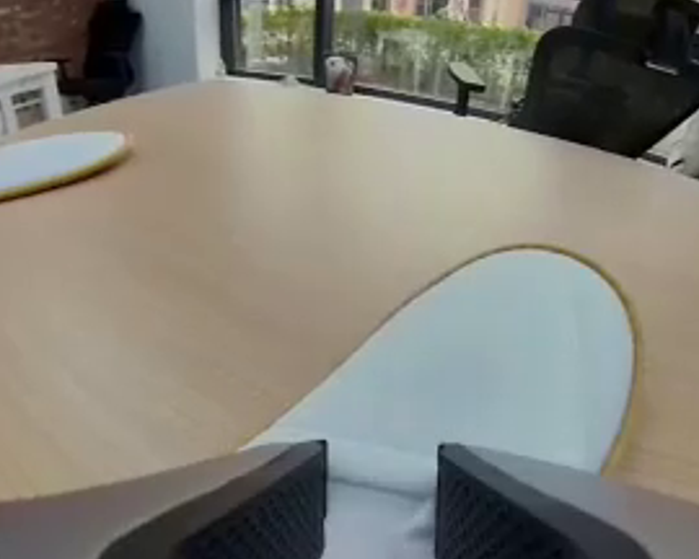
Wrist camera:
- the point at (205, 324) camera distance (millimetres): 163
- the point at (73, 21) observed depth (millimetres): 2383
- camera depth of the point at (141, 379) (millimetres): 138
